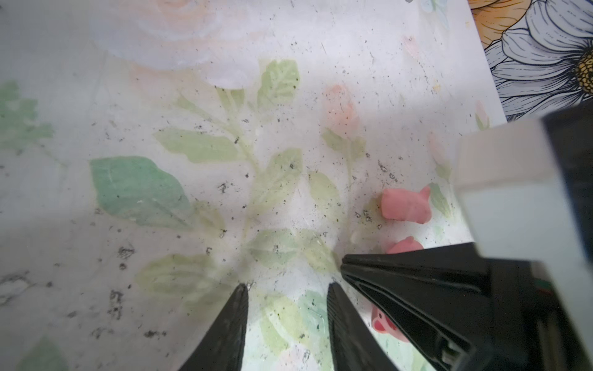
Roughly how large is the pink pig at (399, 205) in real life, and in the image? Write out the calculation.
Actual size ≈ 4.0 cm
Endpoints: (381, 207), (428, 204)
Size in the image = √((428 − 381)² + (207 − 204)²) = 47 px
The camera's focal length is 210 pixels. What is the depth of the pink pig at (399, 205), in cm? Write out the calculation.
Depth = focal length × actual size / size in the image = 210 × 4.0 / 47 = 17.9 cm
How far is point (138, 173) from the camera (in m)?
0.109
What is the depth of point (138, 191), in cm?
10.8
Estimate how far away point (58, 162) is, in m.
0.095
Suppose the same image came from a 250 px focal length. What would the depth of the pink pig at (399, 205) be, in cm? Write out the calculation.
Depth = focal length × actual size / size in the image = 250 × 4.0 / 47 = 21.3 cm
